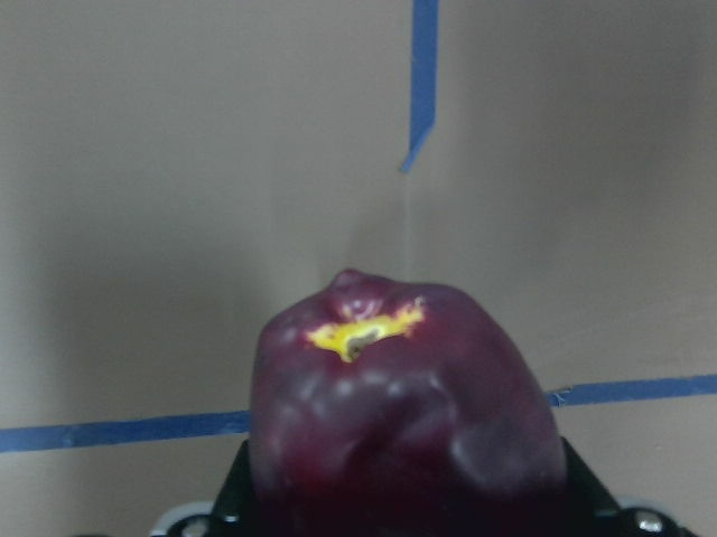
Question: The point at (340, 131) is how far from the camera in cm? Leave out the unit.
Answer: 18.0

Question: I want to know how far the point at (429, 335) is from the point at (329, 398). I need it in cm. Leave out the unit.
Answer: 3.6

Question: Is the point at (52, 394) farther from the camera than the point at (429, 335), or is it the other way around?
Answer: point at (52, 394)

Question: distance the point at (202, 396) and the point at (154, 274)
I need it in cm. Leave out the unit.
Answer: 4.9

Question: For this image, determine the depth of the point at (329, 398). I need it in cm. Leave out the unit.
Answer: 14.7

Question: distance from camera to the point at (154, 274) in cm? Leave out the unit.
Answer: 18.2

